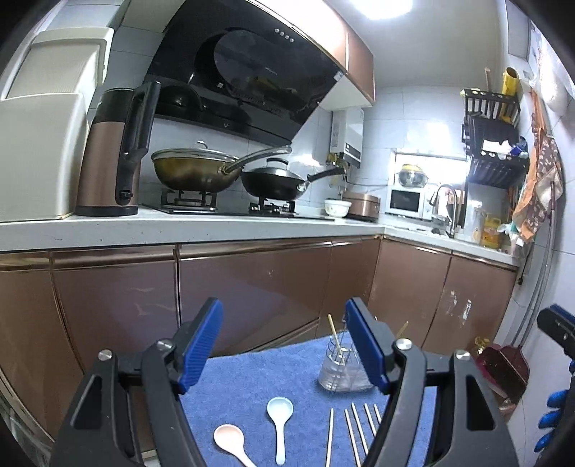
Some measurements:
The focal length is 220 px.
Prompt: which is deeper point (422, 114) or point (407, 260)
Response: point (422, 114)

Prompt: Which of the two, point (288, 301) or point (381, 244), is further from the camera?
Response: point (381, 244)

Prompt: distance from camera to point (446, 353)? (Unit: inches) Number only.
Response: 36.2

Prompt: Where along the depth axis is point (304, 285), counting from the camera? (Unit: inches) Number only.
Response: 28.4

